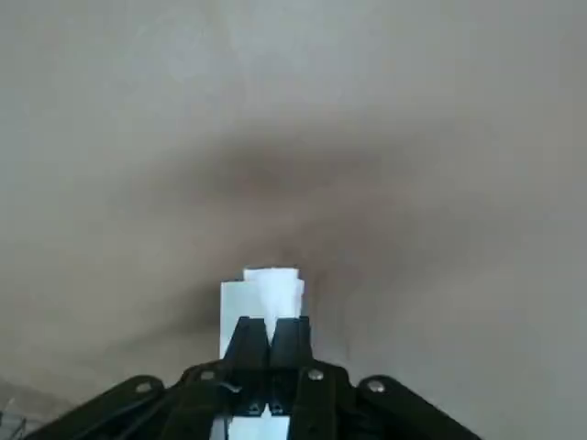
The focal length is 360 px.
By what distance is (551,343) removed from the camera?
0.225 meters

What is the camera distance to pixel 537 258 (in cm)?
20.5

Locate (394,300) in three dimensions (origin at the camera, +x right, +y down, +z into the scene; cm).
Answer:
(5.8, 4.5, 20.9)

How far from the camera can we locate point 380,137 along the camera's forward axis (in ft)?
0.585

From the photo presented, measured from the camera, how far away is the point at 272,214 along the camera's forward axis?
0.620ft

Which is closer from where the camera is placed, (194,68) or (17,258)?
(194,68)

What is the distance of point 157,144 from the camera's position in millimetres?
175

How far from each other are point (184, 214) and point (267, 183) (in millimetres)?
47

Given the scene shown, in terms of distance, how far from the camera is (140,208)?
0.184 meters

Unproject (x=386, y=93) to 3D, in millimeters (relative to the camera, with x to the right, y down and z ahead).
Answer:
(44, -63, 172)

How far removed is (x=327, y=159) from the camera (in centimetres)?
18.1

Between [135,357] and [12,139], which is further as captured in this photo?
[135,357]

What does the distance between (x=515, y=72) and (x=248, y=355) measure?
0.583 feet

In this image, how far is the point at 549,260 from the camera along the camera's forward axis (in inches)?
8.10

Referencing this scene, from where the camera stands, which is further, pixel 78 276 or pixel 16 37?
pixel 78 276

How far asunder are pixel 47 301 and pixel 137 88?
0.430 feet

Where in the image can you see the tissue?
(267, 291)

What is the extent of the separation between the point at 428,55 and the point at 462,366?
0.616ft
